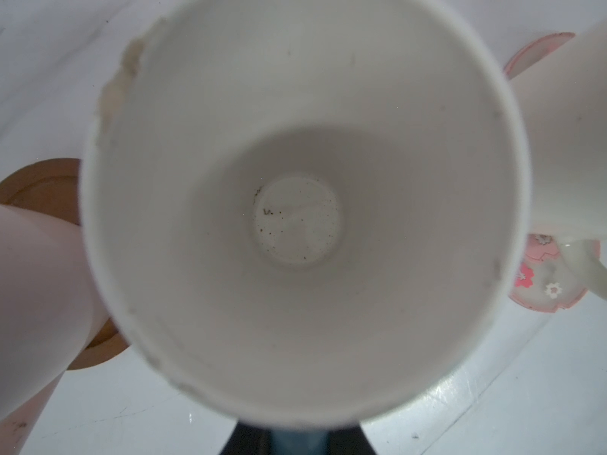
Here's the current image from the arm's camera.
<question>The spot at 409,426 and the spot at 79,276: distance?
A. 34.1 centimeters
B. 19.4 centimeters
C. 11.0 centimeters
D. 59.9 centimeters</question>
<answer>B</answer>
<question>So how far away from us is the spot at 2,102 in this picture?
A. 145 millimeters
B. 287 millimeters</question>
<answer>A</answer>
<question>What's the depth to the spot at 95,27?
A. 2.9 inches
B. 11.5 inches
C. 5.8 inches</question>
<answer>C</answer>
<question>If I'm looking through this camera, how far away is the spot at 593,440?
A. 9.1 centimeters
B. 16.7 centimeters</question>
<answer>B</answer>
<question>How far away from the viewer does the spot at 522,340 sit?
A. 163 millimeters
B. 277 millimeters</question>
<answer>A</answer>
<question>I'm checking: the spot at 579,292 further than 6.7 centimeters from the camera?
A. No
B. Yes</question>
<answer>B</answer>
